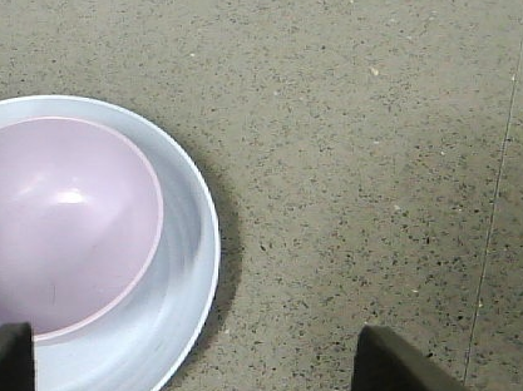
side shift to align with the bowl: left 9.5 centimeters
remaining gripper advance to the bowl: 24.5 centimeters
